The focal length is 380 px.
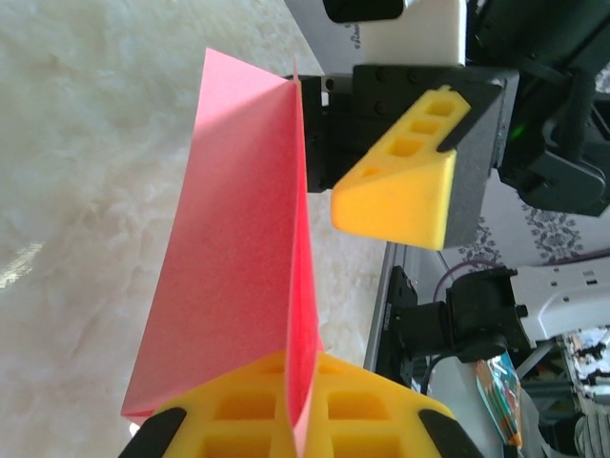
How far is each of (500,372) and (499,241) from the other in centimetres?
26.5

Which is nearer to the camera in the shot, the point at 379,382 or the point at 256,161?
the point at 379,382

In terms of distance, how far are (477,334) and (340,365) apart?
0.367 m

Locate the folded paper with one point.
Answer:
(238,277)

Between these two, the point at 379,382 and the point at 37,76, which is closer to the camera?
the point at 379,382

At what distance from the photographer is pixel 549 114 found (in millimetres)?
199

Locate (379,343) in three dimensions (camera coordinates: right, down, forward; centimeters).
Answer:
(9.3, 12.8, 43.0)

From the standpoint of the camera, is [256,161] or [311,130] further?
[311,130]

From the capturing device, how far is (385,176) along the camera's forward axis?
103 mm

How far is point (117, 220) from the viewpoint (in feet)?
0.706

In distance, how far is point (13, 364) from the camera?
0.157 metres

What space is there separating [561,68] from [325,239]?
10.07 inches

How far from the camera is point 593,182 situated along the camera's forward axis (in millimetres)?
206

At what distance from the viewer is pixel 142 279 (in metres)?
0.217

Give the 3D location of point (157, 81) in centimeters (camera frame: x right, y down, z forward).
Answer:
(-10.3, -11.0, 27.1)

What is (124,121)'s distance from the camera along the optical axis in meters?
0.238

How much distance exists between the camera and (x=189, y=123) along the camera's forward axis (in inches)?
11.25

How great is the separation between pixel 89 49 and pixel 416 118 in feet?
0.712
